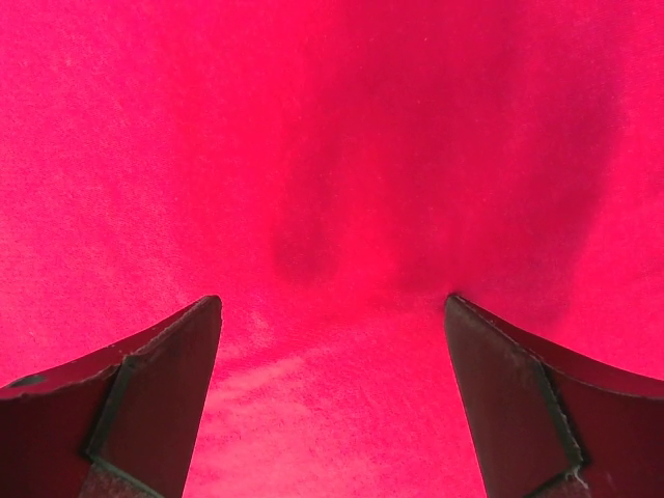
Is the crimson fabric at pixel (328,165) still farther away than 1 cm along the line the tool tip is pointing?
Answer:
yes
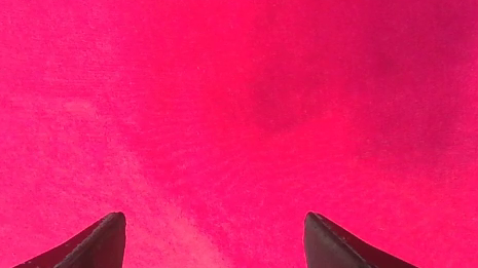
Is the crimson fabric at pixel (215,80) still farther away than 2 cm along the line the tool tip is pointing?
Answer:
yes
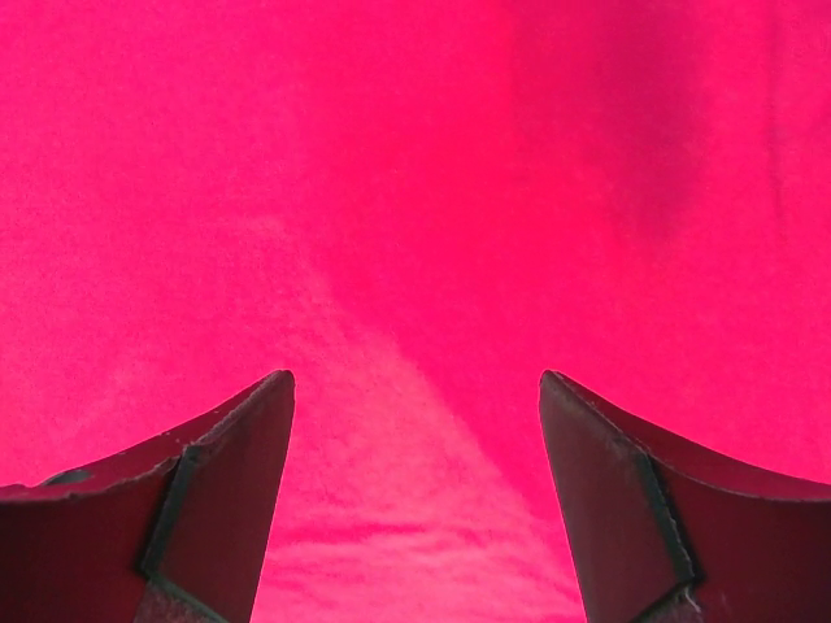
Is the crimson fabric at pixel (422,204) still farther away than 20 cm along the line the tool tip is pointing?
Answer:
no
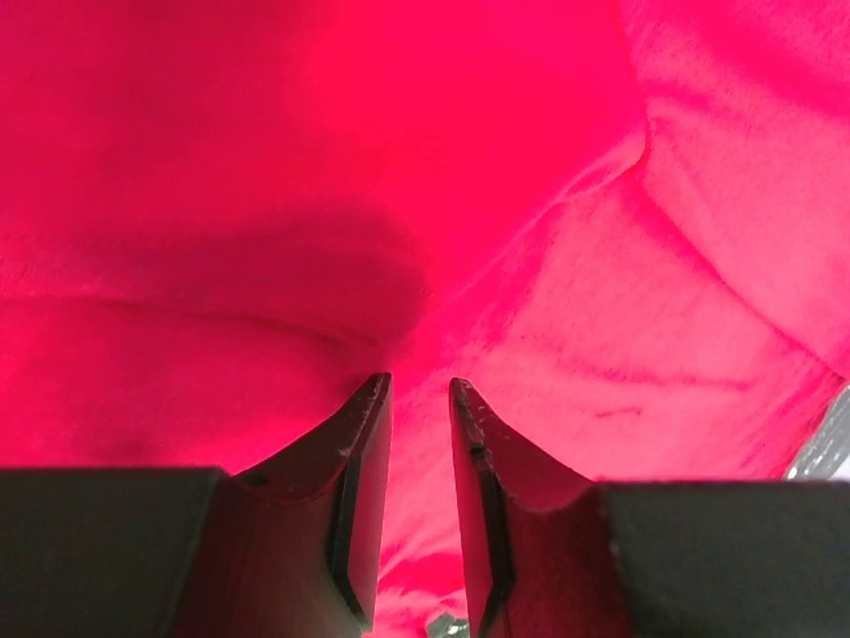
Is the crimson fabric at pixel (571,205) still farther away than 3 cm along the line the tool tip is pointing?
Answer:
yes
